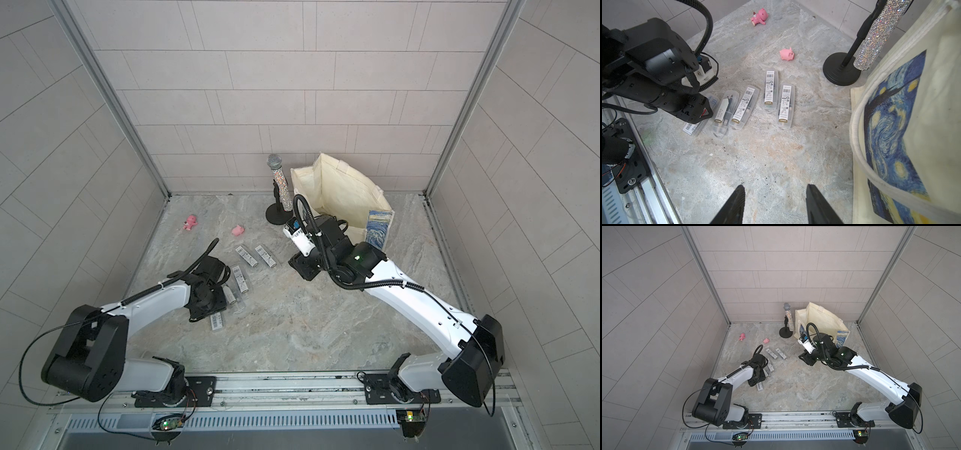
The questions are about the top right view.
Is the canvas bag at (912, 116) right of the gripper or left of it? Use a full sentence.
With respect to the fingers, the canvas bag at (912, 116) is located on the right.
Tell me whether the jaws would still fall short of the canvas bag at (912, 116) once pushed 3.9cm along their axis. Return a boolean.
true
